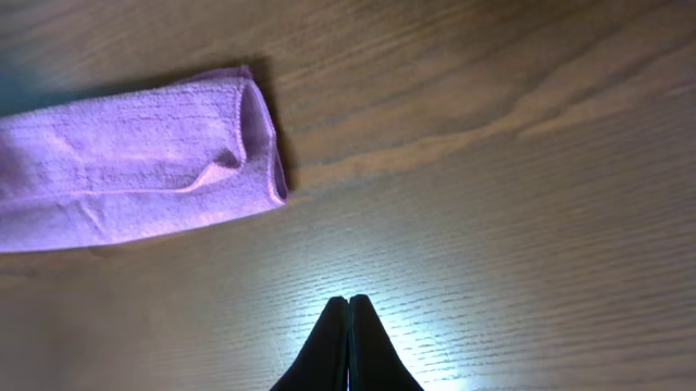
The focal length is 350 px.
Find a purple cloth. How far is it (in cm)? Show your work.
Pixel: (141, 164)
Endpoints: (116, 96), (147, 235)
Size in the image = sqrt((147 - 116)^2 + (235 - 96)^2) = 142 px
True size ≈ 10.6 cm
Distance from the camera = focal length * true size / size in the image = 350 * 10.6 / 142 = 26.1 cm
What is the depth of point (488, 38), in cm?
21.1
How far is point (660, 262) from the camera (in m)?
0.204
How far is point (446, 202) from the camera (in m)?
0.228
